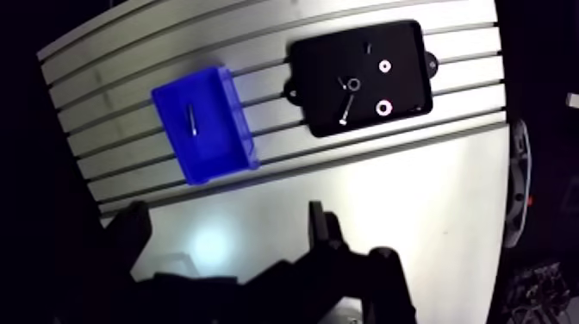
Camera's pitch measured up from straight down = 20°
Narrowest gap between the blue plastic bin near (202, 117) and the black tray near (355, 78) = 6.5 centimeters
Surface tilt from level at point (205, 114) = 0°
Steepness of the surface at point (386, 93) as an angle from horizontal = 2°
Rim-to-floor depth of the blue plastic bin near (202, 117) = 7.4 centimeters
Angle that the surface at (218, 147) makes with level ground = 1°
